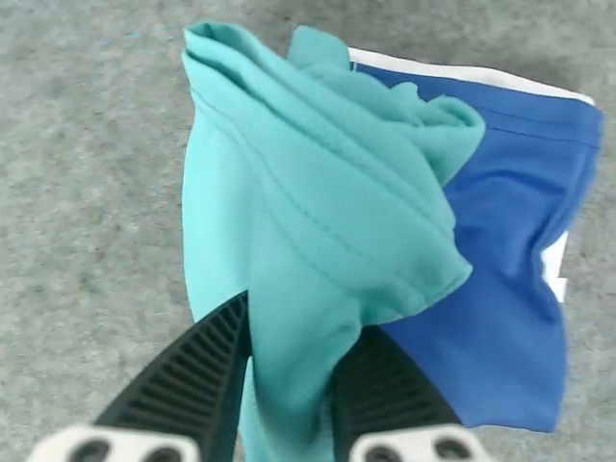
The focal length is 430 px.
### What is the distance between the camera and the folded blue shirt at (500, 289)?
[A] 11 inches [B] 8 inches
[B]

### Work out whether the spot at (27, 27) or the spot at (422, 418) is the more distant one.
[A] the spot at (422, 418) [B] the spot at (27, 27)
[B]

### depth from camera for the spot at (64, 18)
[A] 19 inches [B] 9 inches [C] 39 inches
[B]

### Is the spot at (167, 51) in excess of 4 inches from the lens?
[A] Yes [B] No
[A]

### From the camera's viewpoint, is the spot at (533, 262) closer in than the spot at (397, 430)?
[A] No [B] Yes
[A]

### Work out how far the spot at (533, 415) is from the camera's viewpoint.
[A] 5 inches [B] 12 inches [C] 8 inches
[C]

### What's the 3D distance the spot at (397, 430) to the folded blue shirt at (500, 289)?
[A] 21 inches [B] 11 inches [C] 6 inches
[C]

